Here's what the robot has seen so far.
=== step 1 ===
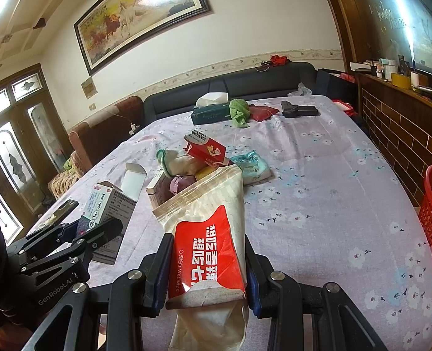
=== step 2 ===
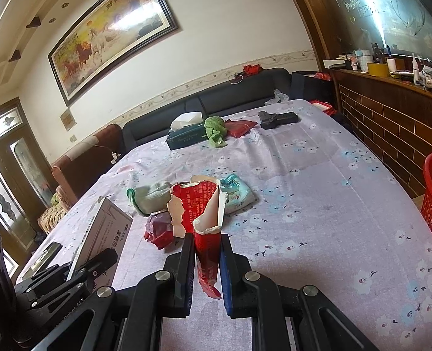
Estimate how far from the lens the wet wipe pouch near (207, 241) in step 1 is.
95 mm

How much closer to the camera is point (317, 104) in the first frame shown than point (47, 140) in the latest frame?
1829 mm

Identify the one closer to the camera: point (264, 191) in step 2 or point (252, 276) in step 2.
Point (252, 276) in step 2

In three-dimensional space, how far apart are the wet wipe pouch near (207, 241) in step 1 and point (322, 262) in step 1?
152 mm

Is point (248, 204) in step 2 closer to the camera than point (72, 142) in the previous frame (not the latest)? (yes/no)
Yes

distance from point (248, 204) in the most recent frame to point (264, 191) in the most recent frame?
40 mm

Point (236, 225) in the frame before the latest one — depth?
99 mm

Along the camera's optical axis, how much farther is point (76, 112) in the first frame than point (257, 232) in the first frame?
2326 mm

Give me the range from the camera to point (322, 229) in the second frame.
198 mm

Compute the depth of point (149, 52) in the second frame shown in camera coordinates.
1614 mm

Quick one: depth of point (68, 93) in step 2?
1915 mm

